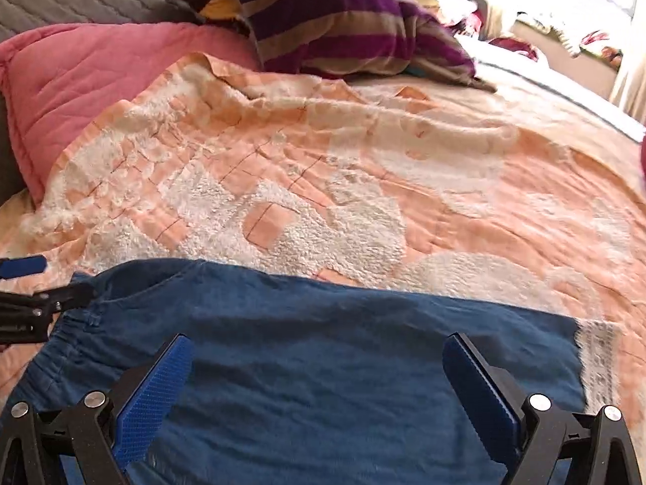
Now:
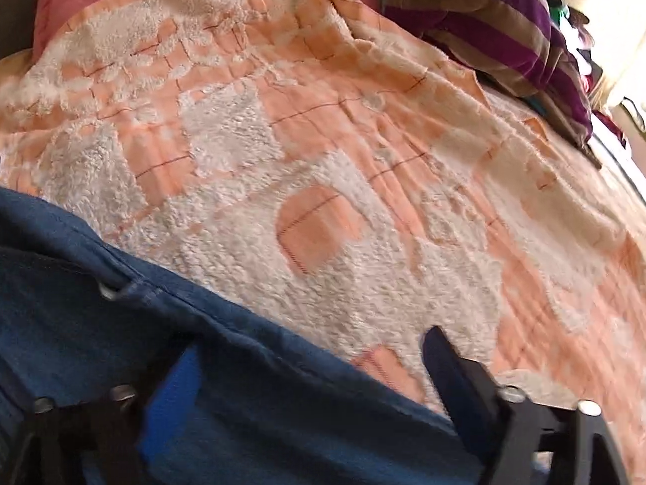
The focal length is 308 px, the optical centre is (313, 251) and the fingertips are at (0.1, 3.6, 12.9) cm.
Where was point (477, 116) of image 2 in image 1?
[351, 112]
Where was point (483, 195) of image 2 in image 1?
[372, 162]
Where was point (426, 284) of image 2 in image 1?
[341, 229]
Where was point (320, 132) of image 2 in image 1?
[250, 174]
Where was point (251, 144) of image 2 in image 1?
[212, 198]
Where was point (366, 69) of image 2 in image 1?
[266, 117]
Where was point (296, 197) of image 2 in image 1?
[249, 215]
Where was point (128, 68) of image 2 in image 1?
[113, 181]
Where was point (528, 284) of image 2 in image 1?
[424, 201]
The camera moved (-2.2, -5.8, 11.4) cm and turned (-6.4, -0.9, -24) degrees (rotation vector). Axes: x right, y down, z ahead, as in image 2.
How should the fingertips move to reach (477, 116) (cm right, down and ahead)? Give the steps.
Same point in image 1: (351, 112)
Lens distortion: too large to triangulate
Depth ≈ 25.0 cm
Right of the camera ≈ 16.1 cm
Down from the camera ≈ -13.3 cm
From the fingertips = (right, down, depth) - fingertips = (16.1, -13.3, 25.0) - (0.1, 3.6, 12.9) = (16.0, -16.9, 12.1) cm
Is that point where the fingertips would close? no
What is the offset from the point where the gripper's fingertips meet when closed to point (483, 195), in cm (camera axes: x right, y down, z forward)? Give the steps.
Same point in image 1: (372, 162)
Lens distortion: too large to triangulate
Depth ≈ 23.1 cm
Right of the camera ≈ 14.5 cm
Down from the camera ≈ -4.8 cm
From the fingertips = (right, down, depth) - fingertips = (14.5, -4.8, 23.1) - (0.1, 3.6, 12.9) = (14.4, -8.4, 10.2) cm
Is that point where the fingertips would close? no
